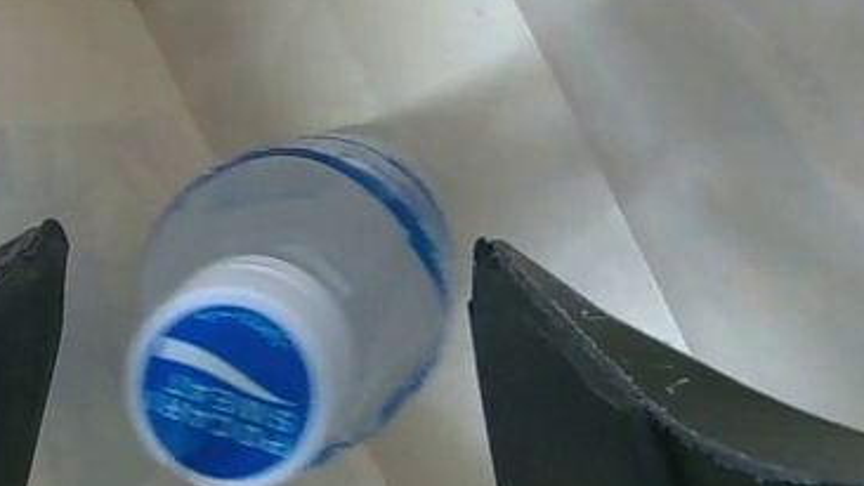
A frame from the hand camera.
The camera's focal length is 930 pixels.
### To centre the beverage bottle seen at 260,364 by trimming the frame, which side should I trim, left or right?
right

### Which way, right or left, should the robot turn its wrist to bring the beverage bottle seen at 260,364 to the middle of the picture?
left

